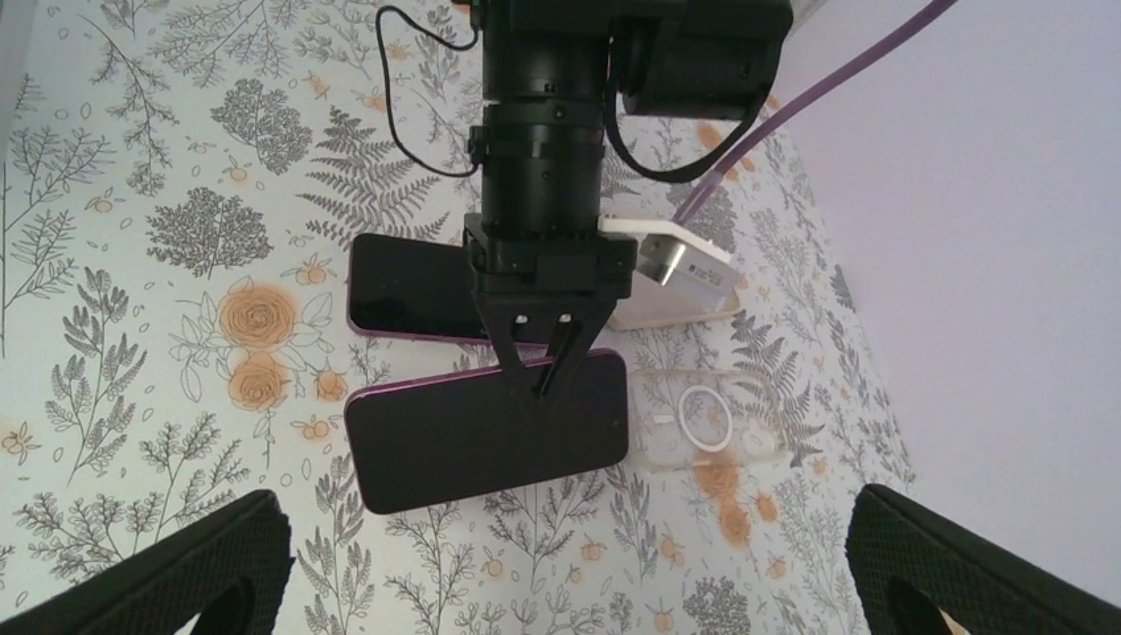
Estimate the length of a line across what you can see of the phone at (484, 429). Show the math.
Real size ≈ 14.9 cm
Edges: (353, 455), (626, 401)
Apparent size = √((626 − 353)² + (455 − 401)²) = 278 px
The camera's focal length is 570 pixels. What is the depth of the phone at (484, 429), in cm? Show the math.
Depth = focal length × real size / apparent size = 570 × 14.9 / 278 = 30.6 cm
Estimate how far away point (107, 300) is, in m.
0.30
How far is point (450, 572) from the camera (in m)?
0.33
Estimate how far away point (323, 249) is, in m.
0.36
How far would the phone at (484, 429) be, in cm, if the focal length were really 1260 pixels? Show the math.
Depth = focal length × real size / apparent size = 1260 × 14.9 / 278 = 67.5 cm
